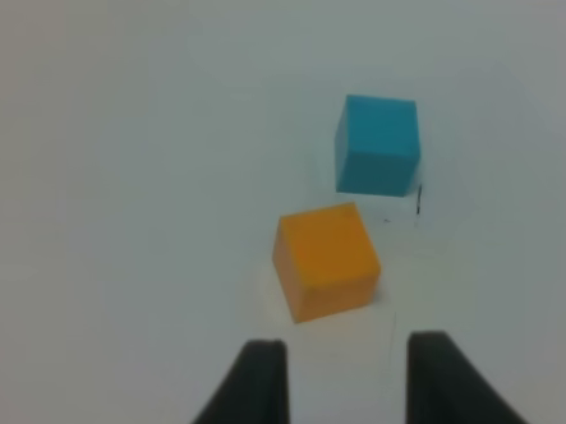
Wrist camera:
[INFO] the surface at (x=538, y=37) depth (from camera): 54.4 cm
[INFO] camera range to the surface at (x=440, y=83): 50.4 cm
[INFO] farther from lens, the surface at (x=543, y=14) or the surface at (x=55, y=201): the surface at (x=543, y=14)
[INFO] depth to the surface at (x=266, y=55): 50.3 cm
[INFO] depth at the surface at (x=58, y=225): 41.1 cm
[INFO] straight-line distance the surface at (x=266, y=55) to the surface at (x=543, y=14): 21.5 cm
[INFO] distance the surface at (x=58, y=225) to the surface at (x=440, y=83): 25.7 cm
